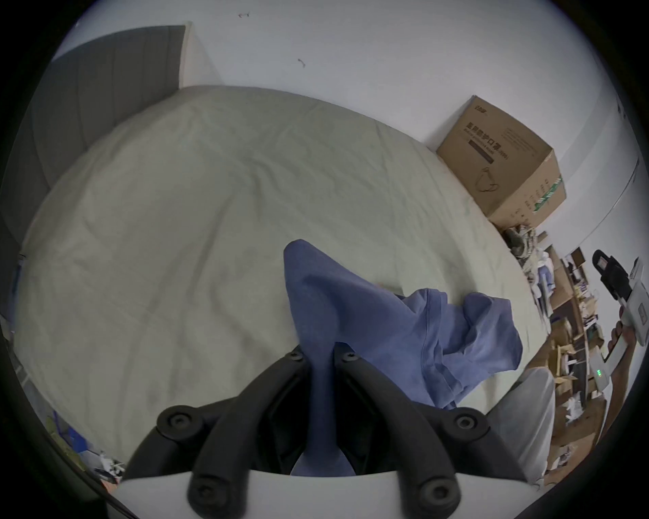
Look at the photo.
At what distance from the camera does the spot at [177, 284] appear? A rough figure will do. About 6 inches.
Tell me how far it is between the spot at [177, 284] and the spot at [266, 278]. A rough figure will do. About 4 inches.
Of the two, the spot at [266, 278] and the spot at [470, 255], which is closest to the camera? The spot at [266, 278].
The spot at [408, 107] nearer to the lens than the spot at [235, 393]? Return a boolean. False
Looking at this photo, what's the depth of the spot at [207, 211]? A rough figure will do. About 8 inches.
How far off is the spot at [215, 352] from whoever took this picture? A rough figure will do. About 5 inches.
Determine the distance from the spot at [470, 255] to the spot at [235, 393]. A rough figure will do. About 20 inches.
